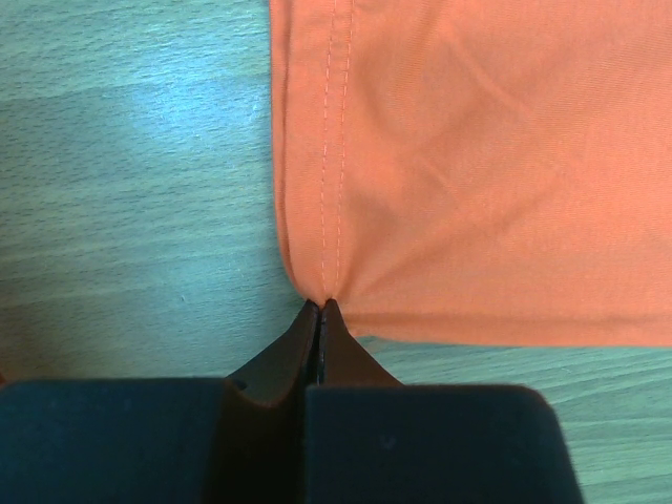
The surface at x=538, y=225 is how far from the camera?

14.3cm

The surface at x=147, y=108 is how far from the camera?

12.7cm

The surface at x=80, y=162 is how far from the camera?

13.2cm

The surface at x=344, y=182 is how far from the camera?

13.4cm

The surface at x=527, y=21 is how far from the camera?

12.2cm

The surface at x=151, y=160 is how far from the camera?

13.3cm

